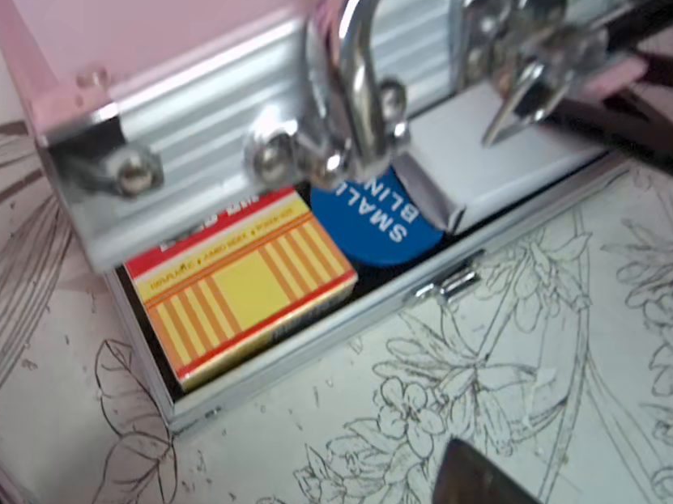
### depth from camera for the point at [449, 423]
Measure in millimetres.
214mm

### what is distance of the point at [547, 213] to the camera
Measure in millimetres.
246mm

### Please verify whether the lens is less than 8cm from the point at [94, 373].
nope

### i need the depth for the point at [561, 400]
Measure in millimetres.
224mm

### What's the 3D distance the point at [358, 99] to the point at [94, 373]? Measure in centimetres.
15.3cm

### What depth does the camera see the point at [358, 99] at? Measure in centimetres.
9.4cm

